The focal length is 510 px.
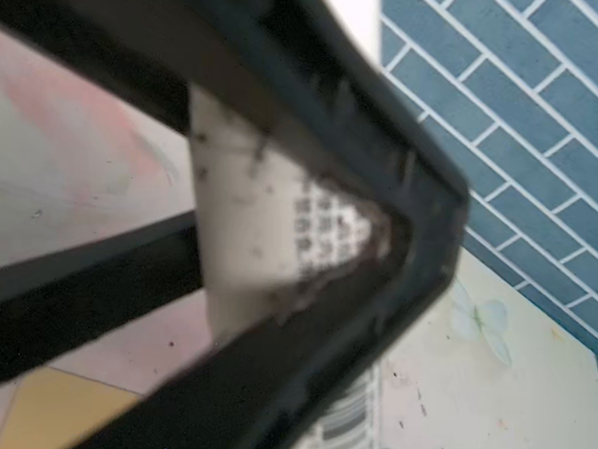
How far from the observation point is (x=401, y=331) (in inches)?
2.41

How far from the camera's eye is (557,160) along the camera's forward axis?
0.548 meters

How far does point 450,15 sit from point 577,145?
189mm

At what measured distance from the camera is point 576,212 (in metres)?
0.580

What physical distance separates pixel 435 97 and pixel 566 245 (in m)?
0.239

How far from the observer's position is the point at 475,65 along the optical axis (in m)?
0.509

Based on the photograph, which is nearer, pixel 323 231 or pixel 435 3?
pixel 323 231

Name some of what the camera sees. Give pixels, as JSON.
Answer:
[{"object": "barcode", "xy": [344, 444]}]

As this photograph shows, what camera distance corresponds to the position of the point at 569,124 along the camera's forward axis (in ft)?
1.705

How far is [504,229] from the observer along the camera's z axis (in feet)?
2.039

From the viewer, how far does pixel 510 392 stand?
525 millimetres

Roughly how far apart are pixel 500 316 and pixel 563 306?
0.139m

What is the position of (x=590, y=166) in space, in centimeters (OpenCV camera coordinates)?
(31.1, -5.9, 54.2)

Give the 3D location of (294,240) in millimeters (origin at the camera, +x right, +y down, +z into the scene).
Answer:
(0, 2, 58)

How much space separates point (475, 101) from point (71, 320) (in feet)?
1.728

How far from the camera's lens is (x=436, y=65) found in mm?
519
